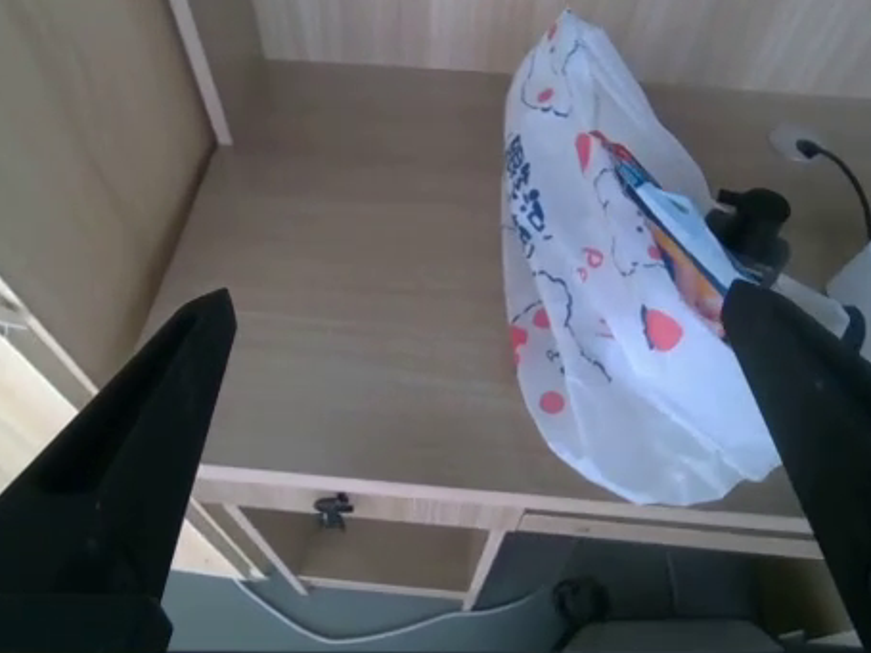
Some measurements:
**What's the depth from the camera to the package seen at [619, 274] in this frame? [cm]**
Estimated at 39.6 centimeters.

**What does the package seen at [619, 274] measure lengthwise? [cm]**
Roughly 36.0 centimeters.

